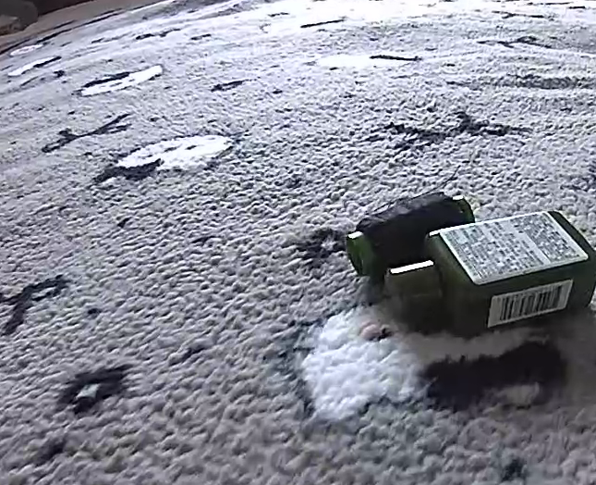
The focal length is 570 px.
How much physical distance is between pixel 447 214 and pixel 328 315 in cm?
6.5

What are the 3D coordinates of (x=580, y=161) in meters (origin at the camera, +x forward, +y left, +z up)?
(0.315, -0.167, 0.056)

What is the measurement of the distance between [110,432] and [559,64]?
50.0cm

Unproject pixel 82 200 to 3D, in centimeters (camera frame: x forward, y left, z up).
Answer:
(35.1, 13.9, 3.2)

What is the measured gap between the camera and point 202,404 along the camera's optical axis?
0.19m

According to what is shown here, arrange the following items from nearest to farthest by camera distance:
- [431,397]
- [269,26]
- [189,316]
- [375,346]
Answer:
[431,397]
[375,346]
[189,316]
[269,26]

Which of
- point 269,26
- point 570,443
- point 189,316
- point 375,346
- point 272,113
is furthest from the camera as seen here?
point 269,26

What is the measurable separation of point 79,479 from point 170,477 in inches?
1.33

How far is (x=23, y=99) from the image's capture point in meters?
0.61

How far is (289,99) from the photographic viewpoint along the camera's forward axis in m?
0.43

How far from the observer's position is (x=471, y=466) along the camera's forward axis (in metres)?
0.15

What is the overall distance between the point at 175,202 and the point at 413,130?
158 mm

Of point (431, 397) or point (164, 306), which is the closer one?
point (431, 397)

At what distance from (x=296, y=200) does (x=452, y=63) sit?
27.5 cm

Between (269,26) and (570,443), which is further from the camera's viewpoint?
(269,26)

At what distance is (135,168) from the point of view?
1.226ft

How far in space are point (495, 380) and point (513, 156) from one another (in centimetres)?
18.7

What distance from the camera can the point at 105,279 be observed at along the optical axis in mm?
270

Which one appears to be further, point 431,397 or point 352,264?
point 352,264

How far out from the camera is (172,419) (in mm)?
185

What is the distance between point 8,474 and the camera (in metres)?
0.17

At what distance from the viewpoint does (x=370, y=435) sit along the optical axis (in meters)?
0.17

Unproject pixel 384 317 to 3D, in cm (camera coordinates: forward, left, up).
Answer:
(21.5, -3.3, -2.9)
